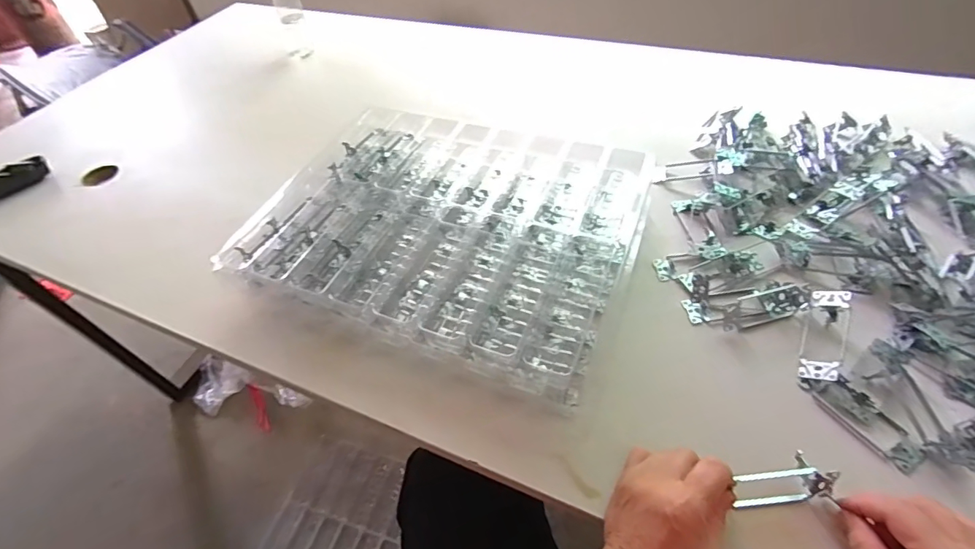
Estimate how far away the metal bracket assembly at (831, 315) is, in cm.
48.0
